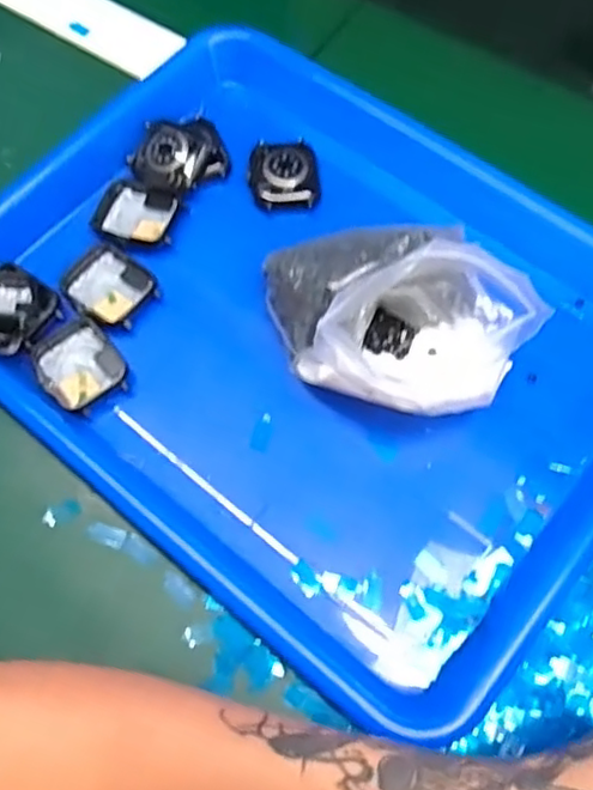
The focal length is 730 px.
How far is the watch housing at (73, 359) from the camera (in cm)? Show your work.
Edges: (54, 330), (104, 396)
Physical size ≈ 4.1 cm
Apparent size = √((104 − 54)² + (396 − 330)²) = 83 px
Depth = focal length × physical size / apparent size = 730 × 4.1 / 83 = 36.1 cm
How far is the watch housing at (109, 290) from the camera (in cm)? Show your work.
Edges: (69, 268), (127, 324)
Physical size ≈ 4.1 cm
Apparent size = √((127 − 69)² + (324 − 268)²) = 81 px
Depth = focal length × physical size / apparent size = 730 × 4.1 / 81 = 37.0 cm
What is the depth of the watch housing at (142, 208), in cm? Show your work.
Edges: (99, 202), (171, 226)
Physical size ≈ 4.1 cm
Apparent size = √((171 − 99)² + (226 − 202)²) = 76 px
Depth = focal length × physical size / apparent size = 730 × 4.1 / 76 = 39.4 cm
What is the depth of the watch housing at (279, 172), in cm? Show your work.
Edges: (247, 176), (319, 176)
Physical size ≈ 3.9 cm
Apparent size = 319 − 247 = 72 px
Depth = focal length × physical size / apparent size = 730 × 3.9 / 72 = 39.5 cm
